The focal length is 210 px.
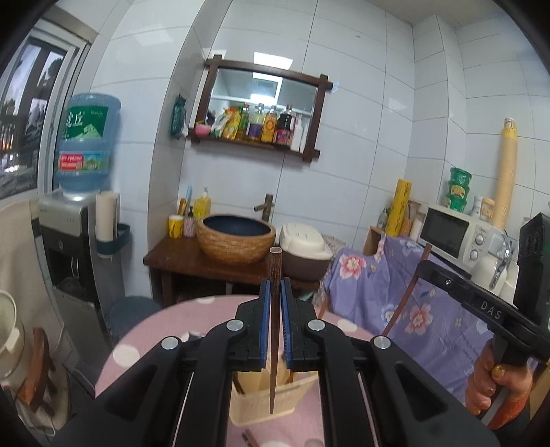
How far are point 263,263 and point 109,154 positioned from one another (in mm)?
858

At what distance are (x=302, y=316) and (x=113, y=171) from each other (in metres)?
1.008

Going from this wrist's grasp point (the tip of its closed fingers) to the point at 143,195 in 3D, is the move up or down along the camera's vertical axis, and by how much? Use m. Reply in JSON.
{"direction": "up", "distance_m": 0.185}

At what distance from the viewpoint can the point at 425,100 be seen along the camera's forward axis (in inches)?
39.67

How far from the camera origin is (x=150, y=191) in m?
0.782

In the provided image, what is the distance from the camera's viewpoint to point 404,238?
1.077 meters

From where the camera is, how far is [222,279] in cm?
84.2

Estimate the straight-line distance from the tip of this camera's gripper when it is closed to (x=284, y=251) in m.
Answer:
0.740

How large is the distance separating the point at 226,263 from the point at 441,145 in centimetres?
141.2

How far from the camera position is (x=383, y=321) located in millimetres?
927

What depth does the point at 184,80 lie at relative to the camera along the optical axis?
2.526 feet

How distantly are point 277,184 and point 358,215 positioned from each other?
587mm

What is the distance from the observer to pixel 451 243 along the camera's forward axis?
77.5cm

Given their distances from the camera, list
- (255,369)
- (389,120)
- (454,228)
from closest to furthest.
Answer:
(255,369) < (454,228) < (389,120)

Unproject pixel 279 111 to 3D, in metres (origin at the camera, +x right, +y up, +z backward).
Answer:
(0.021, 0.669, -1.049)

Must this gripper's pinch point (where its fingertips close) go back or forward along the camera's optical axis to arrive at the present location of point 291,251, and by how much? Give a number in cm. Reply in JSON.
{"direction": "forward", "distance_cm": 71.2}

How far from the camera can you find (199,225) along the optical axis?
89.9 centimetres

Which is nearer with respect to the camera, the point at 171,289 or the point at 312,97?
the point at 171,289

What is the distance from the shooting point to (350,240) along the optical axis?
1401 millimetres

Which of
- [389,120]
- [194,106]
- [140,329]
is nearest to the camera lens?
[140,329]

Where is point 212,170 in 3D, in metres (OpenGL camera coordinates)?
(-0.364, 0.349, -1.157)

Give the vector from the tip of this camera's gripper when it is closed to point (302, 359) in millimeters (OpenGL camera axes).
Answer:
(10, -10, 68)

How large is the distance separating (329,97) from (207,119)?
753mm

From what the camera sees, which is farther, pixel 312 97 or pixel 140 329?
pixel 312 97

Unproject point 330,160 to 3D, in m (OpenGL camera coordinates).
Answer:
(0.341, 0.431, -1.221)

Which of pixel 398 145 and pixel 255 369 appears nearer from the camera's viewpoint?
pixel 255 369

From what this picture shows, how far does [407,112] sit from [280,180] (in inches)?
43.94
